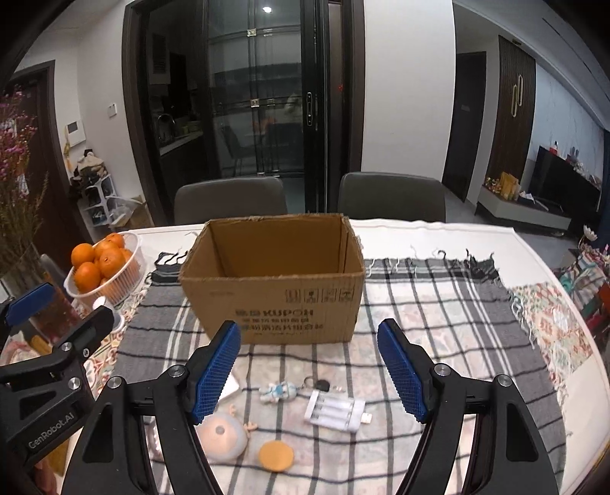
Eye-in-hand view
The spot at pixel (339, 221) and the spot at pixel (493, 200) differ in depth, and the closer of them is the spot at pixel (339, 221).
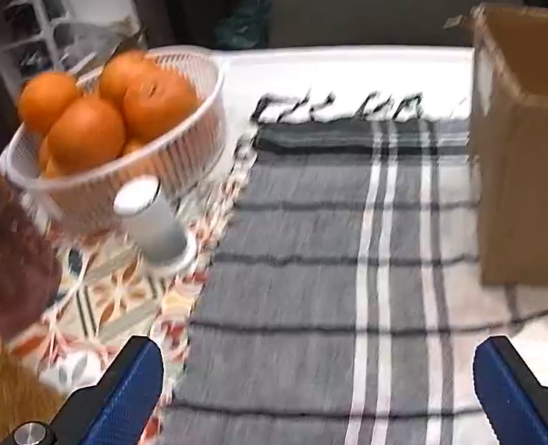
The spot at pixel (328, 366) and the spot at pixel (8, 37) differ in depth, and the closer of them is the spot at pixel (328, 366).
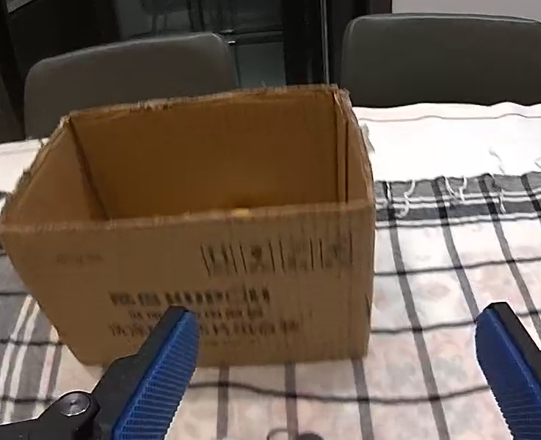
The spot at pixel (400, 366) and the spot at pixel (166, 80) differ in depth, and the closer of them is the spot at pixel (400, 366).
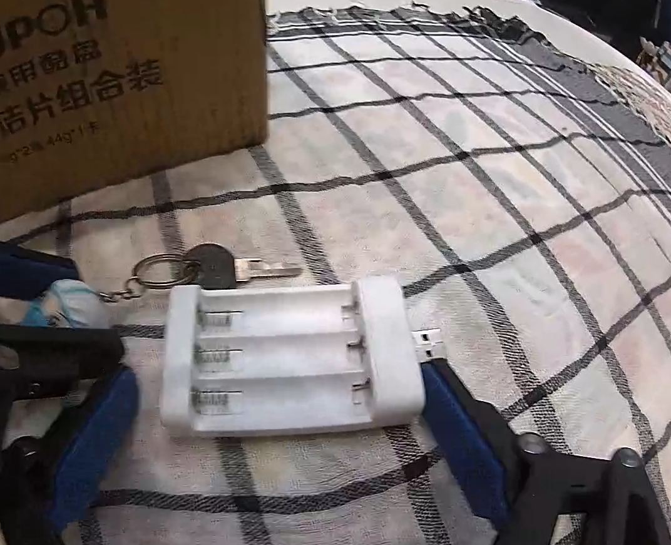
The spot at pixel (349, 415) and the spot at pixel (561, 344) differ in depth, and the closer of them is the spot at pixel (349, 415).
